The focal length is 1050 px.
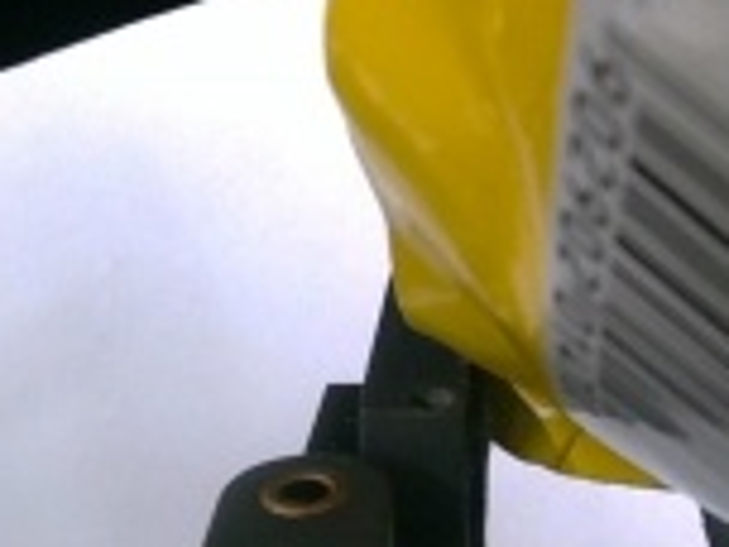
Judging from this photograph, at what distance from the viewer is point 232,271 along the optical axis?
294 mm

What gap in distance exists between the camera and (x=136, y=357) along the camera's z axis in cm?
28.0

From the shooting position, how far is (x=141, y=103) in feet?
1.17

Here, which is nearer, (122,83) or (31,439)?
(31,439)

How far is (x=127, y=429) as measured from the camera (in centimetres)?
26.4

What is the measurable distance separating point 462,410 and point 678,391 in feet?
0.08

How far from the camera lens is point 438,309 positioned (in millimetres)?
89

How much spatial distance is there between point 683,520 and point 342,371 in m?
0.09

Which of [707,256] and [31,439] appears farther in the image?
[31,439]

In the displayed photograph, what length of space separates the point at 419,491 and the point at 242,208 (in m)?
0.23

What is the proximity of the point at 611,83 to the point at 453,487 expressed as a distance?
0.128 ft

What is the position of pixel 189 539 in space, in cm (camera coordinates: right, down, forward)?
(-3.8, 5.9, 23.8)

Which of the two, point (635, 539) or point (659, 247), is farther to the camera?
point (635, 539)

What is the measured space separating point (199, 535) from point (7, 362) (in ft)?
0.27

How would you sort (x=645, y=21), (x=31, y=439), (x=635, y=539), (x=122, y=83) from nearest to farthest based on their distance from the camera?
1. (x=645, y=21)
2. (x=635, y=539)
3. (x=31, y=439)
4. (x=122, y=83)

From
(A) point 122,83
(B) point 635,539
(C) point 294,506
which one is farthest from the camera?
(A) point 122,83

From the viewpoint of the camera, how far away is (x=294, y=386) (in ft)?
0.86

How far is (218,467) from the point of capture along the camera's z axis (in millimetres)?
250

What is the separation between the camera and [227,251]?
11.79 inches

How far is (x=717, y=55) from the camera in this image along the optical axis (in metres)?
0.05

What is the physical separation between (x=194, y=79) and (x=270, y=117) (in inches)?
1.54

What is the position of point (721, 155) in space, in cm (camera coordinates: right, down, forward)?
(1.8, -0.6, 5.1)

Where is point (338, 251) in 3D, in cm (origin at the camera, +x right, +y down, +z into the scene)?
(-0.6, -0.6, 29.0)
